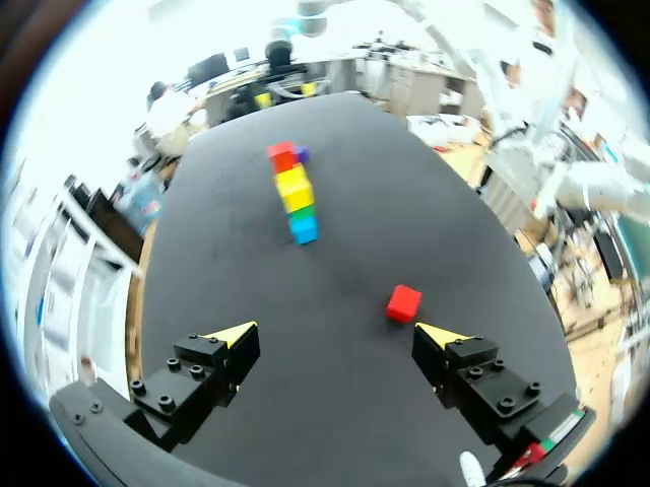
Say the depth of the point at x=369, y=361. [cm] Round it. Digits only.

22

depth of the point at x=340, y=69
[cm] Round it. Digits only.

219

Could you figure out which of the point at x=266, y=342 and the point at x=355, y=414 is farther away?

point at x=266, y=342

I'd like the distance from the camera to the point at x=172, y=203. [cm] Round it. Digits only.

41

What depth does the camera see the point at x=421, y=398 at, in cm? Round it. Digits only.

19

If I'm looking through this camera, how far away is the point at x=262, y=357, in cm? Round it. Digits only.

23

